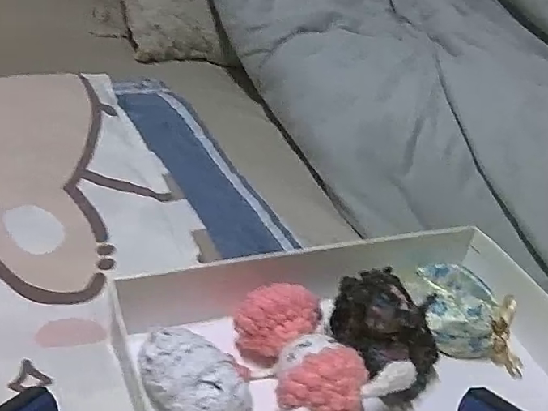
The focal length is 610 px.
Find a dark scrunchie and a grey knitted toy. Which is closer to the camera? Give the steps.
Dark scrunchie: pixel (380, 322), depth ~ 37.8 cm
Grey knitted toy: pixel (195, 387), depth ~ 33.2 cm
Compare the depths: 33.2 < 37.8
Closer to the camera: grey knitted toy
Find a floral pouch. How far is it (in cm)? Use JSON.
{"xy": [456, 317], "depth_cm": 42.5}
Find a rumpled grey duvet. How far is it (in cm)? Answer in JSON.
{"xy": [501, 49], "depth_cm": 64.4}
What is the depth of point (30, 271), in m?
0.43
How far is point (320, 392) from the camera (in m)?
0.34
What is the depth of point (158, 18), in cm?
80.7
